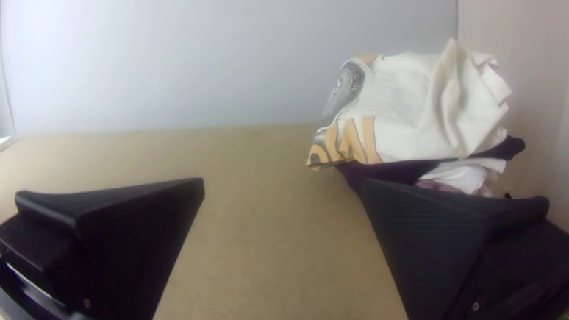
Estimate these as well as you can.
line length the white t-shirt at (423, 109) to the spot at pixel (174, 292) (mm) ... 317
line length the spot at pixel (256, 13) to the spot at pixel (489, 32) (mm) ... 781
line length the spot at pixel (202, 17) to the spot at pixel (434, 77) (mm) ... 557
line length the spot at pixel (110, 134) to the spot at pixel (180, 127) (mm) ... 211
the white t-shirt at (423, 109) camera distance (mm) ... 243
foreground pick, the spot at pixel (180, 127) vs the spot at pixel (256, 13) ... spot at pixel (256, 13)
